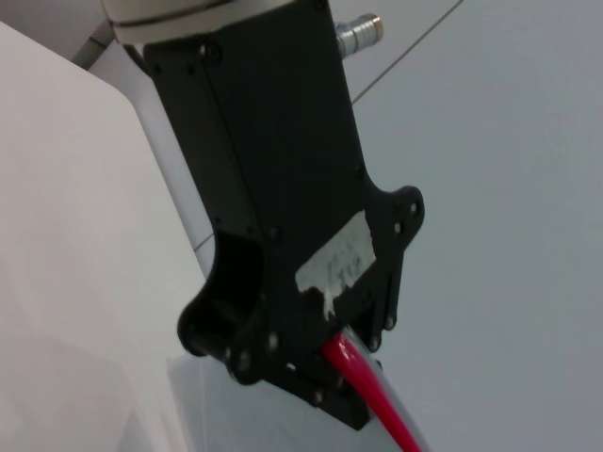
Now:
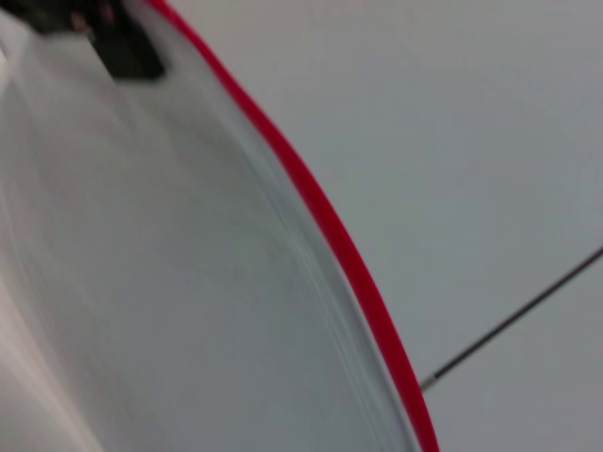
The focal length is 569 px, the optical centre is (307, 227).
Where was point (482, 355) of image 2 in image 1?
out of view
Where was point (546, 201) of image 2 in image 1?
out of view
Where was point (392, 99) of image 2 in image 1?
[566, 294]
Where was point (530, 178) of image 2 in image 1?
out of view
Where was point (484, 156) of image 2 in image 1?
out of view
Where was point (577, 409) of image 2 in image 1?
out of view
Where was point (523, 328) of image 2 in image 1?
out of view
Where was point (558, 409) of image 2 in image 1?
out of view
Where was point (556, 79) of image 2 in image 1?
out of view
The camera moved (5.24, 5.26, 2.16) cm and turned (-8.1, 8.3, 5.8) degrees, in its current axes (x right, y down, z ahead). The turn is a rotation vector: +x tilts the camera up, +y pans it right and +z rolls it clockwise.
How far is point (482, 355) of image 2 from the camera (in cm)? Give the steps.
Same point in image 1: out of view, so can't triangulate
Depth by eye ~ 30.7 cm
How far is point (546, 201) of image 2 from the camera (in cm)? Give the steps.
Same point in image 1: out of view, so can't triangulate
Depth by eye ~ 30.1 cm
